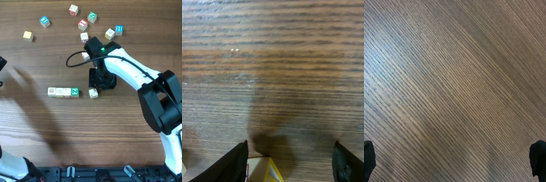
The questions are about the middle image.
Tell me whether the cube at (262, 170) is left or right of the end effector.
Left!
